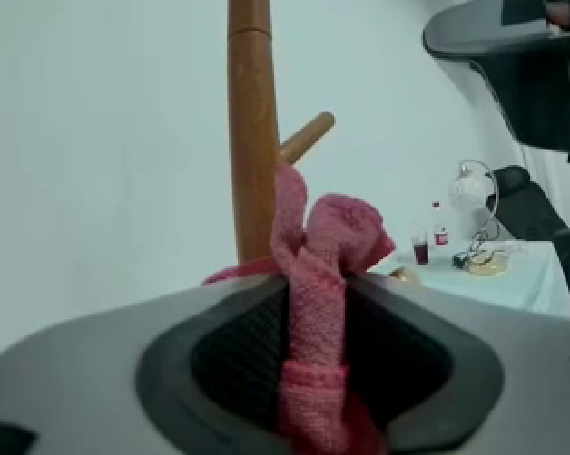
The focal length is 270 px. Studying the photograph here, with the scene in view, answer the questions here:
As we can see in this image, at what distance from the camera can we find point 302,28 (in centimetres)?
91.4

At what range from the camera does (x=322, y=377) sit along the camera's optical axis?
0.102 meters

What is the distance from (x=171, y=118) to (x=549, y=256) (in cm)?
132.4

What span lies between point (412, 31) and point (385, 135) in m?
0.837

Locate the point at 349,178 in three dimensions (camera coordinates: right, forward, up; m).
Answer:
(0.253, 1.044, 0.186)

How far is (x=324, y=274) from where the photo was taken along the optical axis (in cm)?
10.0

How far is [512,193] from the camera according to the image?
133.9 cm

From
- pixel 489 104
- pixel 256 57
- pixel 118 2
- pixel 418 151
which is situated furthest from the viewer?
pixel 489 104

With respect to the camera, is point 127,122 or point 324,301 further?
point 127,122

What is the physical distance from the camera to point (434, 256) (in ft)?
3.482

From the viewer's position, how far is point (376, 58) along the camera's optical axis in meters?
1.114

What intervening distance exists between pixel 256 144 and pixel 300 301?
3.52 inches

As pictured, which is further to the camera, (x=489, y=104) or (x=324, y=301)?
(x=489, y=104)

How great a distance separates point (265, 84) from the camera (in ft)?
0.486

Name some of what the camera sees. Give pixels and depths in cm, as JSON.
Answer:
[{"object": "cloth", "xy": [314, 289], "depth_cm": 10.0}]

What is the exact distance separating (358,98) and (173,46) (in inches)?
30.47

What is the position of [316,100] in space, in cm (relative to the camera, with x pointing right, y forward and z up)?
(11.9, 96.2, 48.3)

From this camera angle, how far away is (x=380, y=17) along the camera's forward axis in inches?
44.46
